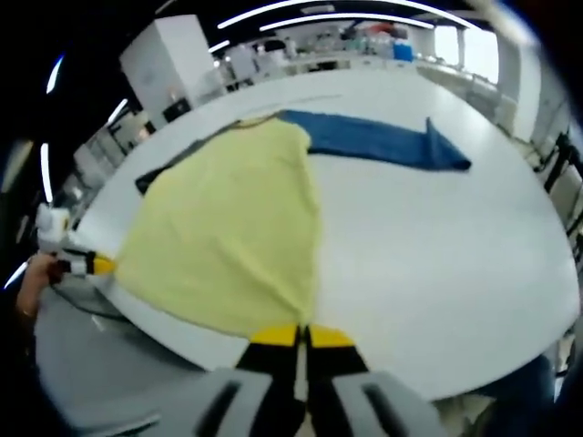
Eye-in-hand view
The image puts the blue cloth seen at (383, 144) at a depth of 8.7 inches.
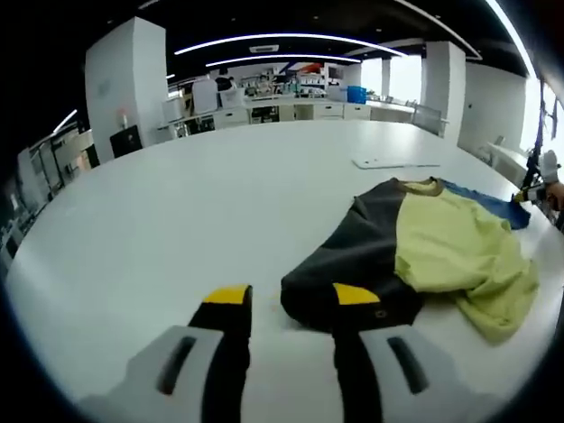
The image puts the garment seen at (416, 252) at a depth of 7.2 inches.
